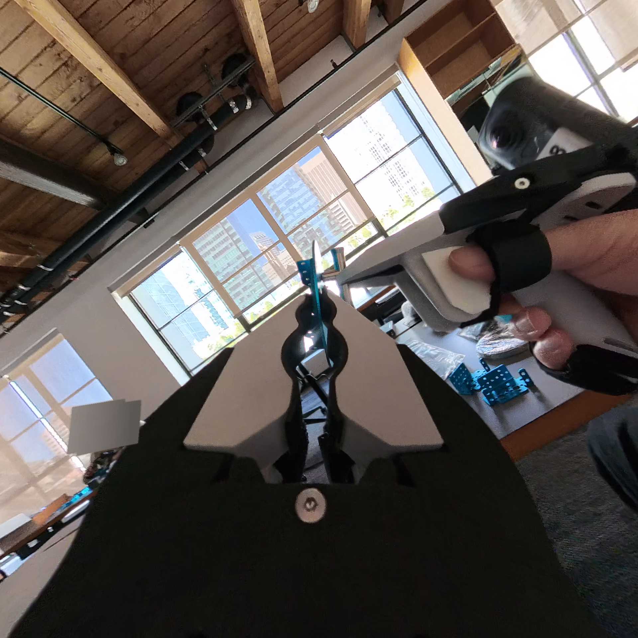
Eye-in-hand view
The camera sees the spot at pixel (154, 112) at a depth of 2.4 m.
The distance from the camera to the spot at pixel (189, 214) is 3.6 m.
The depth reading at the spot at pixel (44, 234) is 3.2 m.
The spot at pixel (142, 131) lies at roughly 2.8 m from the camera.
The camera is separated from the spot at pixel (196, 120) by 2.9 m.
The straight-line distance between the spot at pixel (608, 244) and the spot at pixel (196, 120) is 3.8 m.
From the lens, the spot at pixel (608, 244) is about 0.1 m away.
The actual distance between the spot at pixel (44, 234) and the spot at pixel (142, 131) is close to 1.8 m.
